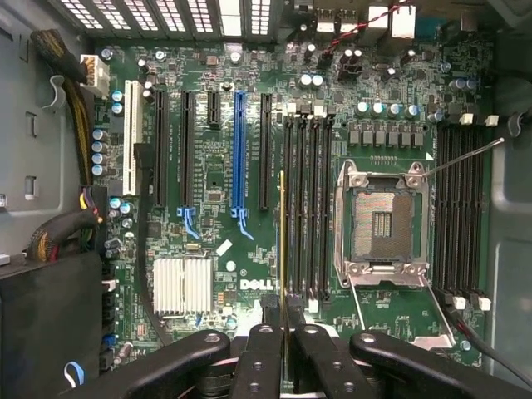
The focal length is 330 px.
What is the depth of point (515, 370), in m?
0.20
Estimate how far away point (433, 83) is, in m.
0.27
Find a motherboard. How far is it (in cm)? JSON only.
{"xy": [216, 191], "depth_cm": 26.1}
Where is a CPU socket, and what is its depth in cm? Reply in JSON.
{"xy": [381, 223], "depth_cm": 26.4}
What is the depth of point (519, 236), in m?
0.24
